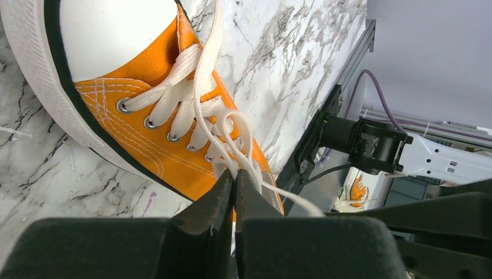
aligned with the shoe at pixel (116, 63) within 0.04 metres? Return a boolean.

False

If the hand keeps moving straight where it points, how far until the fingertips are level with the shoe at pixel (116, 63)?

About 0.014 metres

